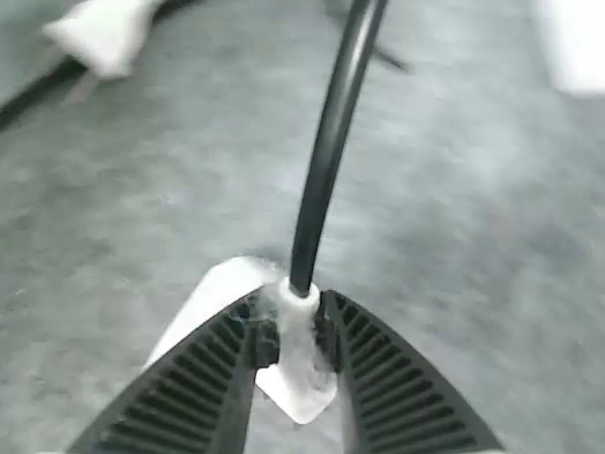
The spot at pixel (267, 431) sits 7.3 inches from the camera.
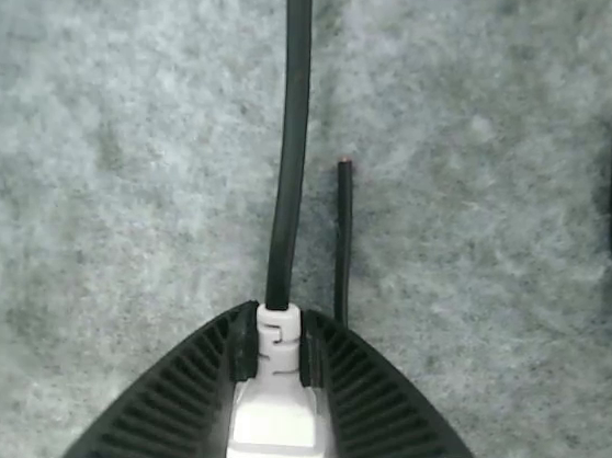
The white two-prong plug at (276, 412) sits 4.9 inches from the camera.
